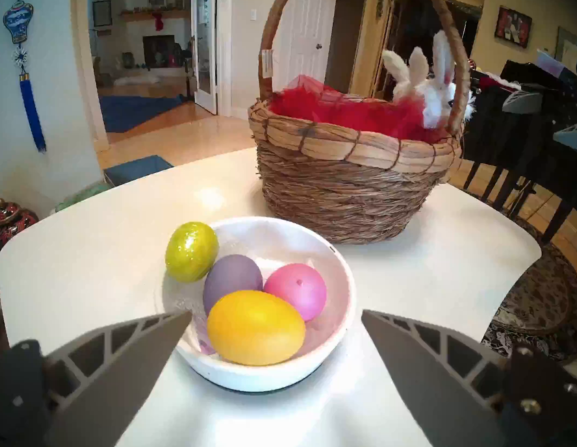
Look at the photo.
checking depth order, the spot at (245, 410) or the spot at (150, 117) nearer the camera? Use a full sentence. Checking the spot at (245, 410) against the spot at (150, 117), the one with less depth is the spot at (245, 410).
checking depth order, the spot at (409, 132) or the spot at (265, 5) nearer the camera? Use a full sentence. Checking the spot at (409, 132) against the spot at (265, 5), the one with less depth is the spot at (409, 132).
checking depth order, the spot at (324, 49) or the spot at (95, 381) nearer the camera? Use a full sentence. Checking the spot at (324, 49) against the spot at (95, 381), the one with less depth is the spot at (95, 381).
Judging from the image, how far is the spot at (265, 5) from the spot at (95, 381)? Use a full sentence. The segment joining the spot at (265, 5) and the spot at (95, 381) has a length of 338 centimeters.
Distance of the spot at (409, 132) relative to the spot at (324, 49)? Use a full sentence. The straight-line distance between the spot at (324, 49) and the spot at (409, 132) is 371 centimeters.
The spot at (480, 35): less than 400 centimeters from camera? Yes.
